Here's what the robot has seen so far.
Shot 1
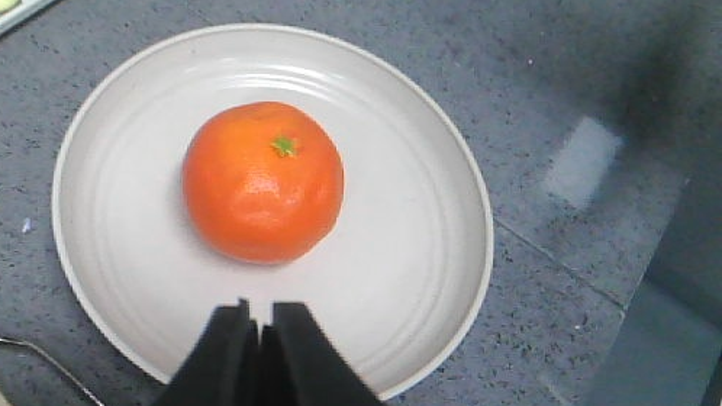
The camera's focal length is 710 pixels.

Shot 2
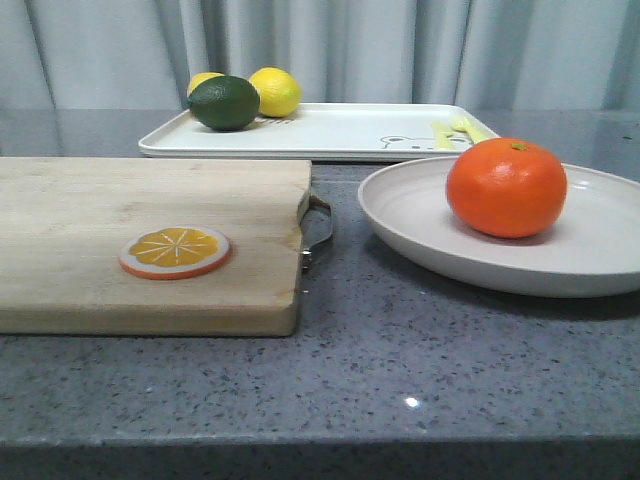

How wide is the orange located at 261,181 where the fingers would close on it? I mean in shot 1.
69 mm.
